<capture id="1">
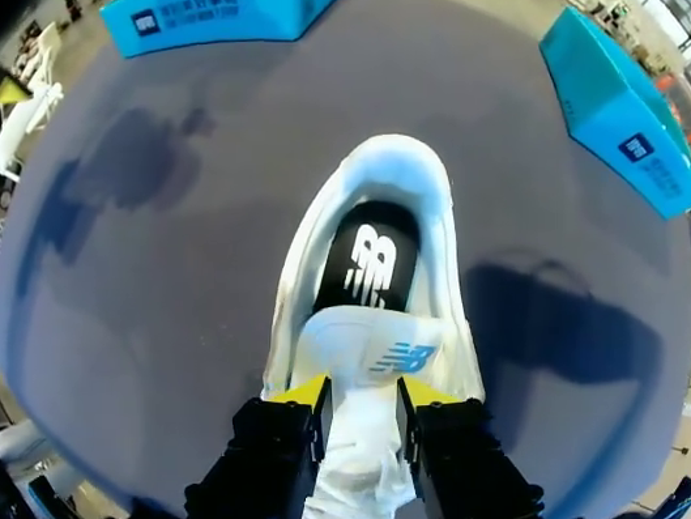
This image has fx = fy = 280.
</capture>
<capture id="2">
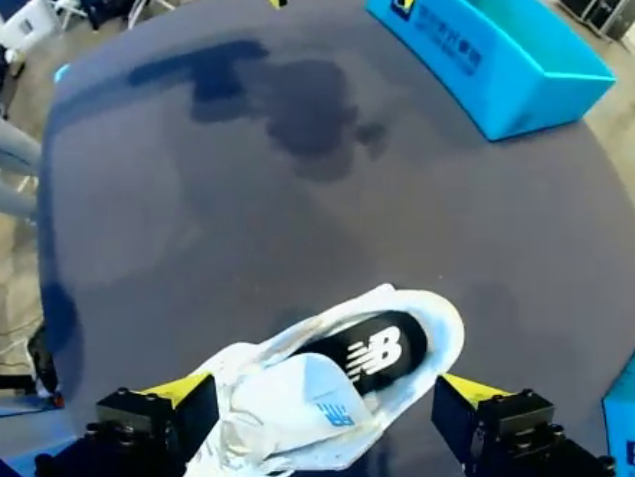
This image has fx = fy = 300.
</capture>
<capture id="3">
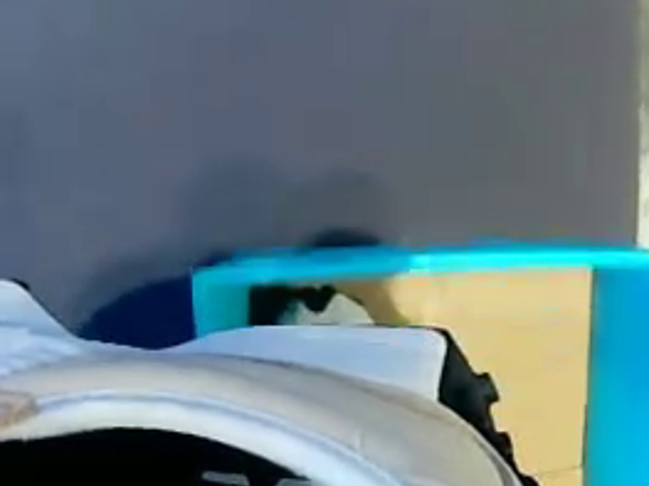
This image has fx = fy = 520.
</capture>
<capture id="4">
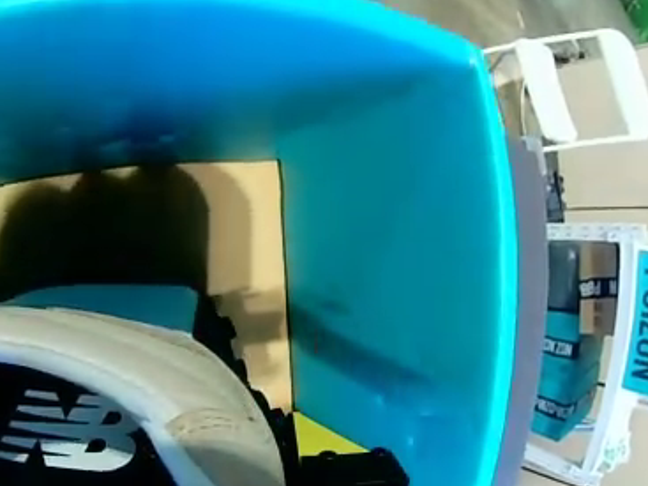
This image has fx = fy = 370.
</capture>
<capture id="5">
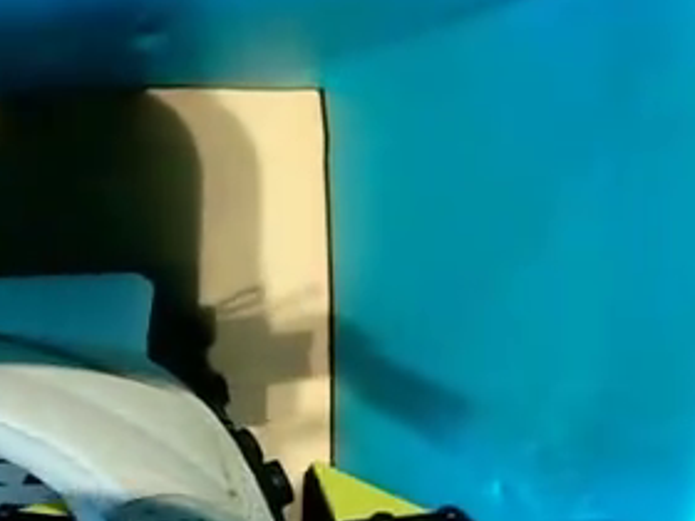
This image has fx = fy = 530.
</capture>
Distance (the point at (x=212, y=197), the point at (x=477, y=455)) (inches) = 4.2
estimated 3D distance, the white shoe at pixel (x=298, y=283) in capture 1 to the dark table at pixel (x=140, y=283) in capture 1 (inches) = 7.4
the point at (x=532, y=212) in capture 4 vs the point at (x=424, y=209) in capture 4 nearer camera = point at (x=424, y=209) in capture 4
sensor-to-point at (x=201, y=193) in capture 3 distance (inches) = 16.3
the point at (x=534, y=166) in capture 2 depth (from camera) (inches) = 13.7
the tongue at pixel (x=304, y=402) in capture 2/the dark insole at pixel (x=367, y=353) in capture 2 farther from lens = dark insole
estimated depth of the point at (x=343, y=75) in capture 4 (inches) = 3.7
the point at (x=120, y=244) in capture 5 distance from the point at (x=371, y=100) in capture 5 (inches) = 3.3
